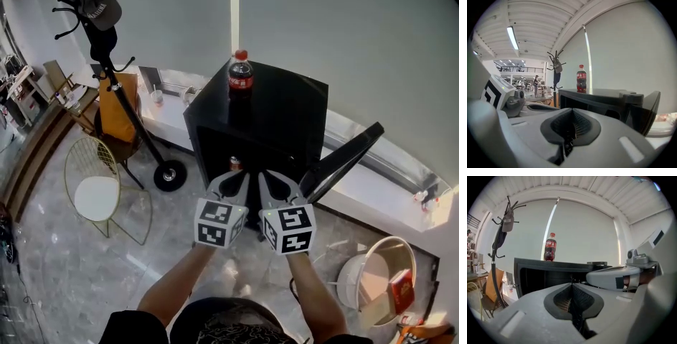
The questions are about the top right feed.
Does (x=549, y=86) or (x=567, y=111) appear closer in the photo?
(x=567, y=111)

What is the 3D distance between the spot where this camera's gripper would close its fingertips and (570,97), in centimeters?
13.0

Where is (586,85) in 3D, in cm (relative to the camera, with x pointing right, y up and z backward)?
(8.7, -1.4, -30.2)

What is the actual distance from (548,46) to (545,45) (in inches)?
7.47

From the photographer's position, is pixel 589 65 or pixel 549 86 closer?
pixel 589 65

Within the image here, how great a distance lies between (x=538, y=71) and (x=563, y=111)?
8.340 m

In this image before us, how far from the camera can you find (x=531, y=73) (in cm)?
590.9

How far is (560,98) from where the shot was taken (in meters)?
0.328

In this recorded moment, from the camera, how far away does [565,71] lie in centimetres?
148.8

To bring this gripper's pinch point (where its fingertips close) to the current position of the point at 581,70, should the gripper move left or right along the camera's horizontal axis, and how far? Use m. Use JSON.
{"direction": "right", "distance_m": 0.064}

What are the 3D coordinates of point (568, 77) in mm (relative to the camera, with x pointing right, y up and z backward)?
(-112, 176, -1354)

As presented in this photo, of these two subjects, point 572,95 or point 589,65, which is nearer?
point 572,95

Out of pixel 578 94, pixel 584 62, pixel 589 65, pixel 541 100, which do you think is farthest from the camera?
pixel 541 100

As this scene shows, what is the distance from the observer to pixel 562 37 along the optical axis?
1348 mm

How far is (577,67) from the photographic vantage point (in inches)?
41.28

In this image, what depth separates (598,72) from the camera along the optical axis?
0.668 m

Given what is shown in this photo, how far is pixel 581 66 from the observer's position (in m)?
0.308

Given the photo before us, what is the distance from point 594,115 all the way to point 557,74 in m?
0.848

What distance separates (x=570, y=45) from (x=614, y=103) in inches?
68.56

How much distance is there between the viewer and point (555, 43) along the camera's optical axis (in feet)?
5.583

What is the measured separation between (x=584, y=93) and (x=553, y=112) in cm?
12.4

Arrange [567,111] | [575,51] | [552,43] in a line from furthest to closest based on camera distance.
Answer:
[552,43]
[575,51]
[567,111]

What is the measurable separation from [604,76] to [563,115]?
0.705 m

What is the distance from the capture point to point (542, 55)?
2.577 meters

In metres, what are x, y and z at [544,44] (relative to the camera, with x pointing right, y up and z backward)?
(-1.323, 1.818, -1.775)

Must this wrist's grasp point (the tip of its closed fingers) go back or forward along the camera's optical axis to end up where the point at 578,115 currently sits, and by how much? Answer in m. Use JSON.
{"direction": "back", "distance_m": 0.024}

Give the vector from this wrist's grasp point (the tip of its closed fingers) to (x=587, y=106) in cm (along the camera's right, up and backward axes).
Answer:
(17.9, -20.2, -39.5)
